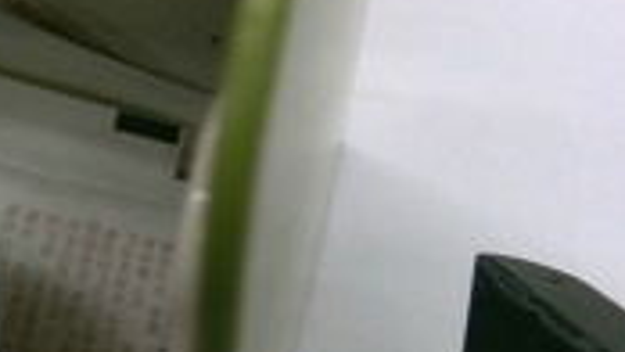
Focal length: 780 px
**Can you tell how far the spot at pixel (x=123, y=238) is from the camera?**
10.4cm

**How much greater is the camera distance to the spot at pixel (x=569, y=109) than to the spot at pixel (x=73, y=325)?**
12.8cm

**How far is the spot at pixel (x=425, y=170) to the spot at pixel (x=73, y=325)?**
12.5cm

**how far past the spot at pixel (x=188, y=109) is the spot at pixel (x=547, y=34), depth-wise**
13.2cm

**I want to know how far the spot at pixel (x=414, y=317) is from the camera.**
17.7cm

**Not the pixel distance, the real one: how far is the spot at pixel (x=547, y=34) from the spot at pixel (x=569, y=109)?**
3.2cm

